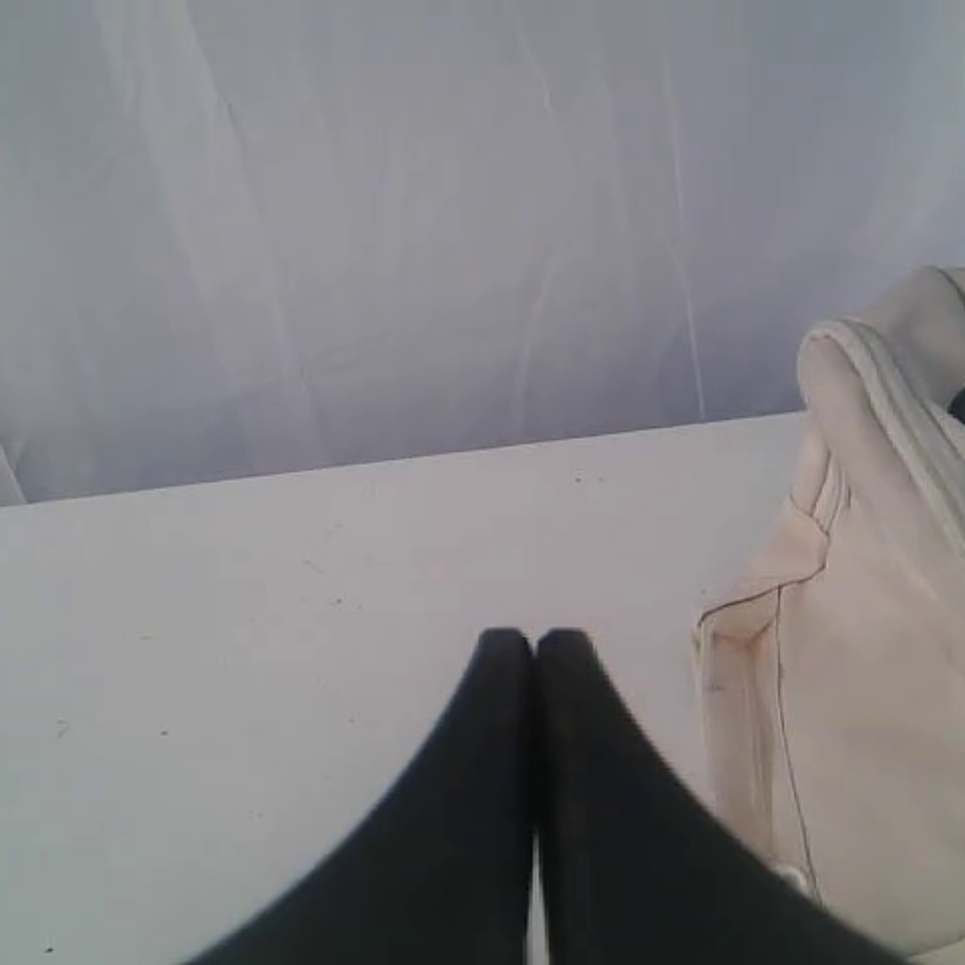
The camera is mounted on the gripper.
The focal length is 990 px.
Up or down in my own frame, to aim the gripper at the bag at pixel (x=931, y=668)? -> Down.
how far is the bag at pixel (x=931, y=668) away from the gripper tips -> ~0.266 m.
